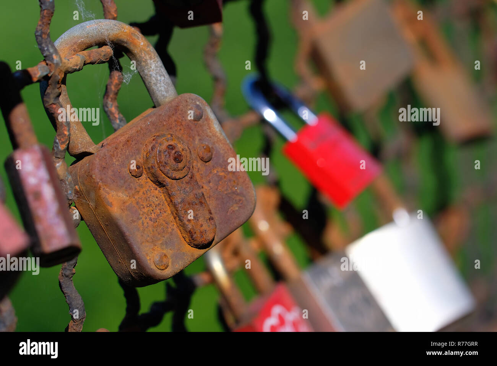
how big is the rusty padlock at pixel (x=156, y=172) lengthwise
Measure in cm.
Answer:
7.6
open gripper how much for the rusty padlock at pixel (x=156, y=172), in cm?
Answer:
4.8
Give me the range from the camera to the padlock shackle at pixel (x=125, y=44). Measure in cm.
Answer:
20.9
